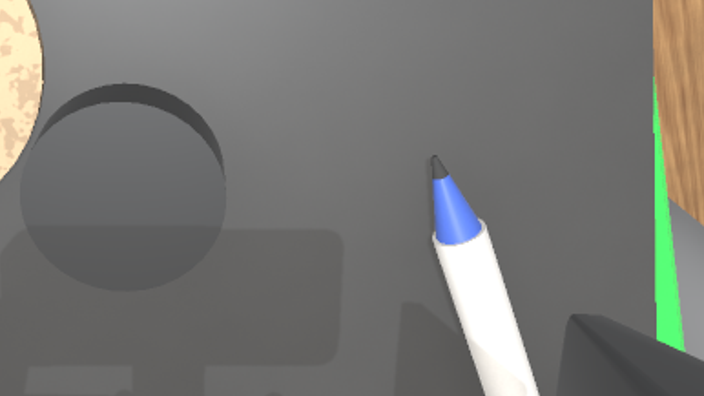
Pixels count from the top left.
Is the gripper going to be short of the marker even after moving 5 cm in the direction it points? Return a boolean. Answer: true
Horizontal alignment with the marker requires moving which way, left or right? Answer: right
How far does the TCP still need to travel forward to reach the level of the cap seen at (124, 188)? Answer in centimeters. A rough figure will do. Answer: roughly 10 cm
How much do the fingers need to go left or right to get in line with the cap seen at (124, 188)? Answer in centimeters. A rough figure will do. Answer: left 3 cm
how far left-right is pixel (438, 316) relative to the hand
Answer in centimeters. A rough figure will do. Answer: right 6 cm
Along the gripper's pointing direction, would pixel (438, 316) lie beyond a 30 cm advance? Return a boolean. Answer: false
